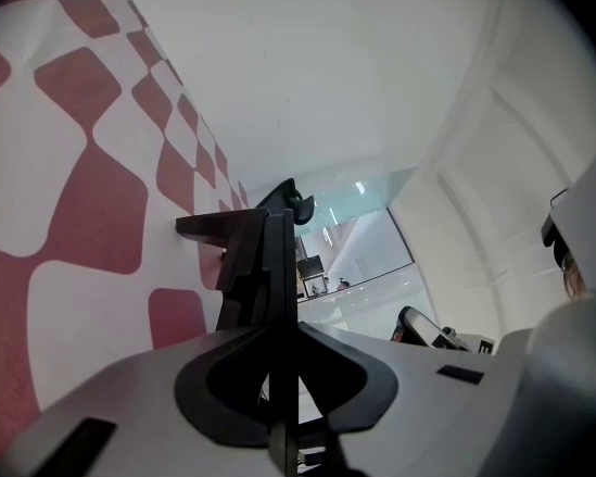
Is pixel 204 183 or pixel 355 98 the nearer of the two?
pixel 204 183

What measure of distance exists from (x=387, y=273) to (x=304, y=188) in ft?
5.197

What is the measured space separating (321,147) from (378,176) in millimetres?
812

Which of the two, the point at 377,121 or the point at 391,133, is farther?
the point at 391,133

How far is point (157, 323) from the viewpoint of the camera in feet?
0.262

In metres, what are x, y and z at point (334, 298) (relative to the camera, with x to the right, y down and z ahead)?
(0.493, 0.781, 2.070)

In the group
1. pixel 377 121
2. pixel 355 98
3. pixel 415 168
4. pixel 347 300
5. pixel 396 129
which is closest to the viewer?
pixel 355 98

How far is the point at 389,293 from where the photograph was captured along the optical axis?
78.40 inches

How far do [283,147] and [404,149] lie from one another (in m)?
1.136

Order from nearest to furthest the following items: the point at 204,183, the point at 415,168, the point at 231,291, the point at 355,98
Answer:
the point at 231,291 → the point at 204,183 → the point at 355,98 → the point at 415,168

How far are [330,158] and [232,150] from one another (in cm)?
73.9

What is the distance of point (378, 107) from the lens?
34.90 inches

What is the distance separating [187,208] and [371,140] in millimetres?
1426

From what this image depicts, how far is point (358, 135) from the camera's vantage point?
1.084 metres

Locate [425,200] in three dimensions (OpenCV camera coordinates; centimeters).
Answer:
(196.1, -59.2, 220.4)

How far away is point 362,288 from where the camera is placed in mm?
2058

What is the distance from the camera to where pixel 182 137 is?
7.15 inches

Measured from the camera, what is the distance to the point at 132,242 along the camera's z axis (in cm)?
7.9

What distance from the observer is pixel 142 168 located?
0.099 meters

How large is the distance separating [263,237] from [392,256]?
253.1cm

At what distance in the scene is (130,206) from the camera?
82 mm

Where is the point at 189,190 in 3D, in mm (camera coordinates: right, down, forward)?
(-132, -61, 174)

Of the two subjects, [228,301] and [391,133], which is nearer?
[228,301]
